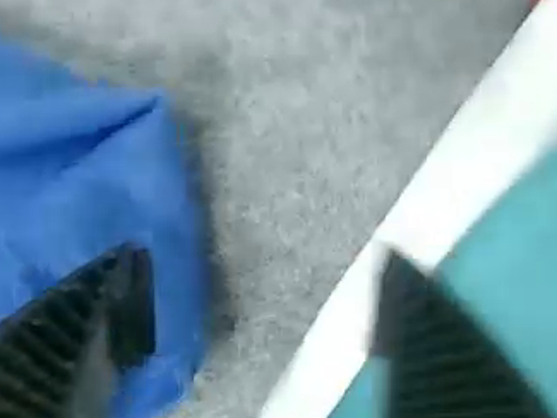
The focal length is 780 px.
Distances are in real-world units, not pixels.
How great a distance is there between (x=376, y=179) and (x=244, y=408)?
0.08 m

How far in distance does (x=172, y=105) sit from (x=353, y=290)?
0.06 metres

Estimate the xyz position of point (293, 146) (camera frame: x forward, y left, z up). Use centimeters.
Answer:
(18.9, -0.4, 1.5)

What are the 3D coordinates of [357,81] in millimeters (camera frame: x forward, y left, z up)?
(183, -18, 30)

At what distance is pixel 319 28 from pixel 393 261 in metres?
0.07

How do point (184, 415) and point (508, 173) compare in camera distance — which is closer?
point (508, 173)

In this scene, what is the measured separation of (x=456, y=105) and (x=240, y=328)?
0.264 feet

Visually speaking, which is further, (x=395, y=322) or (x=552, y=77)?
(x=552, y=77)

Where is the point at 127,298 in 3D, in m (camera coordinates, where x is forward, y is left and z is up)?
(0.121, 0.024, -0.014)

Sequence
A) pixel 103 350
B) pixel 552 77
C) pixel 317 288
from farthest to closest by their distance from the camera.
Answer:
pixel 317 288 → pixel 552 77 → pixel 103 350

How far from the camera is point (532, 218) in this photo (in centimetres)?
15.0

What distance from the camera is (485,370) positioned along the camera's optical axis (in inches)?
4.16

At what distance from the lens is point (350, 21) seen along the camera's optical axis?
0.580 ft

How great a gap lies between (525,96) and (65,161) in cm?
9.6

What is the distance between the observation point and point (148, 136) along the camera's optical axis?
0.17m

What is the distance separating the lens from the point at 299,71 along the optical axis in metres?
0.18

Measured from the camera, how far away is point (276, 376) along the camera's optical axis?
21.9 cm

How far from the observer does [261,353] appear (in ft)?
0.71

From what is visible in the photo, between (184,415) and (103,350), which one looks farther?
(184,415)

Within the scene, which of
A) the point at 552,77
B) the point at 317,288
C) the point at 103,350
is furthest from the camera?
the point at 317,288

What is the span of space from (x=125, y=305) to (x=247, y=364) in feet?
0.33

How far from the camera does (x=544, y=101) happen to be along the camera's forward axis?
15.3 cm

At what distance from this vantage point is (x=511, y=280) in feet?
0.49
